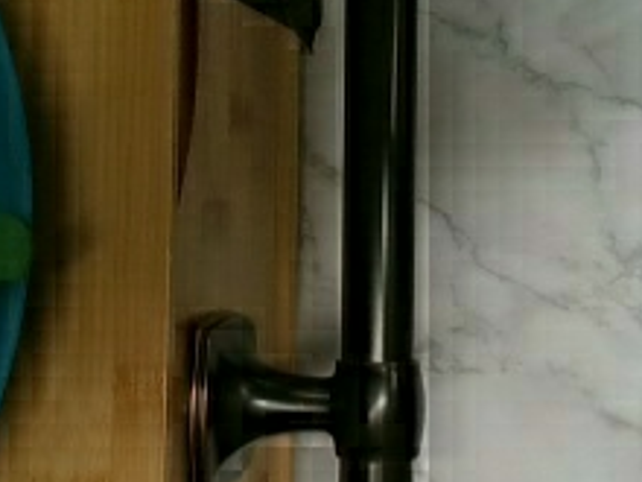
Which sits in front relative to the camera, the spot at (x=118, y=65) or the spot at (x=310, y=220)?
spot at (x=118, y=65)
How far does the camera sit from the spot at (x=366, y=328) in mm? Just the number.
254
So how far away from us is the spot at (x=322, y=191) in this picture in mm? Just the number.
355
